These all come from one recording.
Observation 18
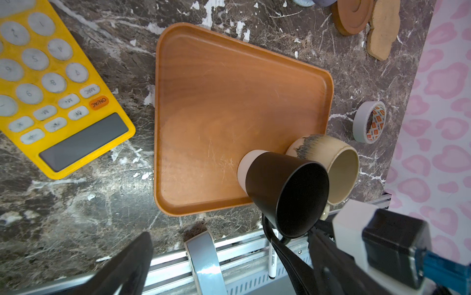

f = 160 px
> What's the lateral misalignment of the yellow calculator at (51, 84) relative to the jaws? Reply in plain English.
Measured left/right from the fingertips, the yellow calculator at (51, 84) sits 154 millimeters to the left.
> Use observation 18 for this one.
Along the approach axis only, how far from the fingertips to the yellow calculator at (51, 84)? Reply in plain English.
The approach depth from the fingertips to the yellow calculator at (51, 84) is about 93 millimeters.
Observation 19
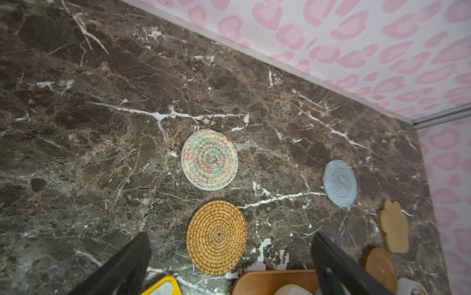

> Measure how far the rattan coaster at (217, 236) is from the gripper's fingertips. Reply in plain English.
The straight-line distance between the gripper tips and the rattan coaster at (217, 236) is 205 millimeters.
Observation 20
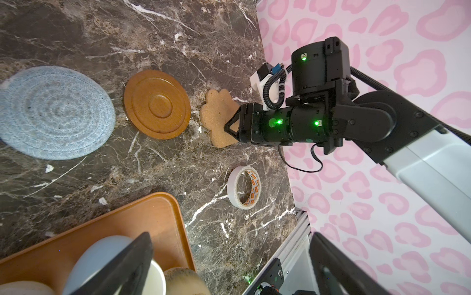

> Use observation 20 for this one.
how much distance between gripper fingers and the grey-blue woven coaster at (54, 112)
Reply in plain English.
The grey-blue woven coaster at (54, 112) is located 250 millimeters from the end effector's fingertips.
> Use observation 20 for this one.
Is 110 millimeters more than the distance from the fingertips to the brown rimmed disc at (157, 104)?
nope
